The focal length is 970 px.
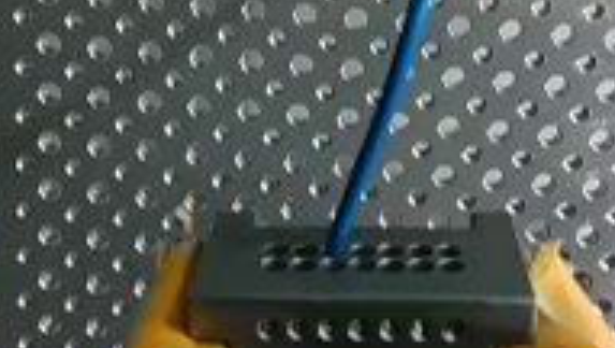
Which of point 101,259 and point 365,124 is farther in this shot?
point 101,259

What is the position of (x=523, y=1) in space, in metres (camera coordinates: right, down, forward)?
(0.082, -0.066, 0.364)

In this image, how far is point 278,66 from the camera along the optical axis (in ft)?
1.24

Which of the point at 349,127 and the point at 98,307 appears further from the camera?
the point at 98,307

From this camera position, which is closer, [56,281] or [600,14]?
[600,14]

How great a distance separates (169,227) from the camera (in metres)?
0.40

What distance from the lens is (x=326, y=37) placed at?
37.7cm

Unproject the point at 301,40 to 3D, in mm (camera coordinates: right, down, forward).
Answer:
(-3, -52, 376)

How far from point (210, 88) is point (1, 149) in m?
0.09

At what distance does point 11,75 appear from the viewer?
0.39 metres

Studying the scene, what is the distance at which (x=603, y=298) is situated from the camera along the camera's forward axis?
0.40 m

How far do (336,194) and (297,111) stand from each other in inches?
1.48

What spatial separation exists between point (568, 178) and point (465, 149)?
43mm

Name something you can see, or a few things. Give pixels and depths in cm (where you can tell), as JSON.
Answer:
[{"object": "grey connector", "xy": [359, 281]}, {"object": "perforated desk", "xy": [146, 49], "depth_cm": 38.4}]

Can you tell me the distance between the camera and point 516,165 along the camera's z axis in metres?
0.38

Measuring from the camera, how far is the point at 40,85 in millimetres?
390

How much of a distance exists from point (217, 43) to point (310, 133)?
0.168 ft

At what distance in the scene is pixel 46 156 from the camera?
15.67 inches
